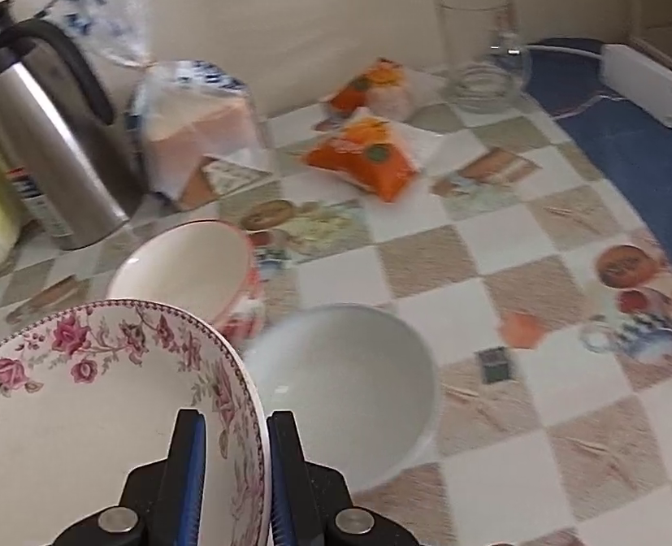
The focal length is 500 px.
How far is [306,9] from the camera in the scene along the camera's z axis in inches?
20.38

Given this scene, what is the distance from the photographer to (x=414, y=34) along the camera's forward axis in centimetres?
56.0

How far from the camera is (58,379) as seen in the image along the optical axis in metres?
0.175

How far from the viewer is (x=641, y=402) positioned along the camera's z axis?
26.4 centimetres

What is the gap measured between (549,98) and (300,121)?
0.288m

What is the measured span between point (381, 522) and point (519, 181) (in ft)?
1.291

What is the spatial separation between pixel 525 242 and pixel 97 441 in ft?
1.069

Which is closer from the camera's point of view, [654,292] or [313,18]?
[654,292]

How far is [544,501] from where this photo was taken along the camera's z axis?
0.242 meters

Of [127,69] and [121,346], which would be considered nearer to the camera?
[121,346]

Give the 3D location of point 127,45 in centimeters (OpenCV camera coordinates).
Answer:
(-17.9, -21.0, 39.0)

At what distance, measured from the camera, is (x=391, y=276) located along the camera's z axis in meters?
0.377

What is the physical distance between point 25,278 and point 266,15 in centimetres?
41.2

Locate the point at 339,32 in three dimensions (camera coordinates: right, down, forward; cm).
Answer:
(1.5, -28.2, 54.4)

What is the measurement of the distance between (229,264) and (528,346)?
222 mm

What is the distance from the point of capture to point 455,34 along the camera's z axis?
0.476m

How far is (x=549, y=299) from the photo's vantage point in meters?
0.331

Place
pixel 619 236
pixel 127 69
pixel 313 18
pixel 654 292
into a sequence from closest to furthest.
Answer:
pixel 654 292 < pixel 619 236 < pixel 127 69 < pixel 313 18

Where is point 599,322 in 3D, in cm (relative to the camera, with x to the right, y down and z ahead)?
(18.3, 3.1, 30.8)

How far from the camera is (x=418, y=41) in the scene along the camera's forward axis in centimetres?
56.7

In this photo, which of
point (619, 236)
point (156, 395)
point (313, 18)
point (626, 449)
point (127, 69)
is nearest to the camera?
point (156, 395)

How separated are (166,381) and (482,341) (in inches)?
8.86

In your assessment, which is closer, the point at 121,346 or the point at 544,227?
the point at 121,346
